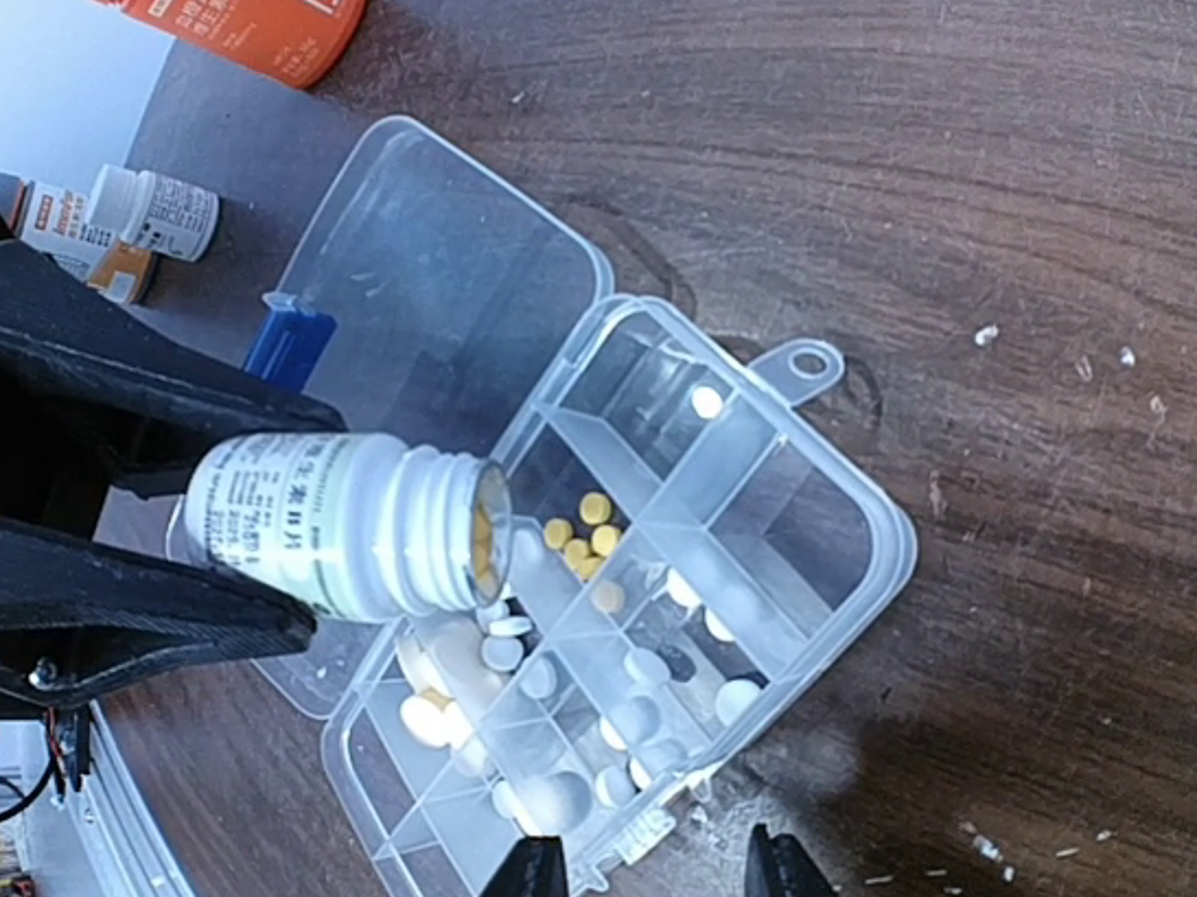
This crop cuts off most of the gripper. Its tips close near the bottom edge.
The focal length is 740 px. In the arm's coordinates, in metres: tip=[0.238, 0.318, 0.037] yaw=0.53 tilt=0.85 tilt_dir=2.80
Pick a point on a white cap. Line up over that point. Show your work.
White cap: at (114, 191)
Where the gripper would land: (747, 825)
Offset right in the picture ≈ -0.249 m
Offset up in the picture ≈ 0.205 m
Picture right, in the arm's axes = (cos(yaw), sin(yaw)) = (cos(0.53), sin(0.53)) = (0.863, 0.506)
Picture up, in the arm's axes = (-sin(yaw), cos(yaw)) = (-0.506, 0.863)
Move = offset right · picture right + offset up · picture up = -0.249 · (0.863, 0.506) + 0.205 · (-0.506, 0.863) = (-0.319, 0.051) m
Target = tip + move = (0.238, 0.318) + (-0.319, 0.051) = (-0.081, 0.369) m
Distance to move = √((-0.319)² + 0.051²) = 0.323 m
Already lined up (within 0.02 m)? 0.323 ≥ 0.02, so no
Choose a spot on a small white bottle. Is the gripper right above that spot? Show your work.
Small white bottle: at (167, 215)
Where the gripper would land: (747, 825)
Offset right in the picture ≈ -0.249 m
Offset up in the picture ≈ 0.202 m
Picture right, in the arm's axes = (cos(yaw), sin(yaw)) = (cos(0.53), sin(0.53)) = (0.863, 0.506)
Picture up, in the arm's axes = (-sin(yaw), cos(yaw)) = (-0.506, 0.863)
Move = offset right · picture right + offset up · picture up = -0.249 · (0.863, 0.506) + 0.202 · (-0.506, 0.863) = (-0.317, 0.048) m
Target = tip + move = (0.238, 0.318) + (-0.317, 0.048) = (-0.079, 0.366) m
Distance to move = √((-0.317)² + 0.048²) = 0.321 m
Lined up (within 0.02 m)? 0.321 ≥ 0.02, so no
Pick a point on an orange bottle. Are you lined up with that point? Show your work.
Orange bottle: at (279, 12)
Where the gripper would land: (747, 825)
Offset right in the picture ≈ -0.146 m
Offset up in the picture ≈ 0.241 m
Picture right, in the arm's axes = (cos(yaw), sin(yaw)) = (cos(0.53), sin(0.53)) = (0.863, 0.506)
Picture up, in the arm's axes = (-sin(yaw), cos(yaw)) = (-0.506, 0.863)
Move = offset right · picture right + offset up · picture up = -0.146 · (0.863, 0.506) + 0.241 · (-0.506, 0.863) = (-0.248, 0.134) m
Target = tip + move = (0.238, 0.318) + (-0.248, 0.134) = (-0.010, 0.452) m
Distance to move = √((-0.248)² + 0.134²) = 0.282 m
Lined up (within 0.02 m)? 0.282 ≥ 0.02, so no
